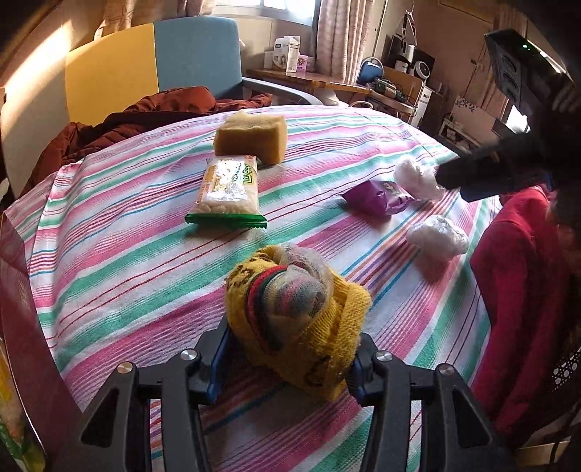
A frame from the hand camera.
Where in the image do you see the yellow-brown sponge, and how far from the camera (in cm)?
(250, 136), 21.2 cm
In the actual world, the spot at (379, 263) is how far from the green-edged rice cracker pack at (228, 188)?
13.3 cm
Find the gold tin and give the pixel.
This photo doesn't show any gold tin.
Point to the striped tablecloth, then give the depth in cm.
(127, 254), 13.8 cm
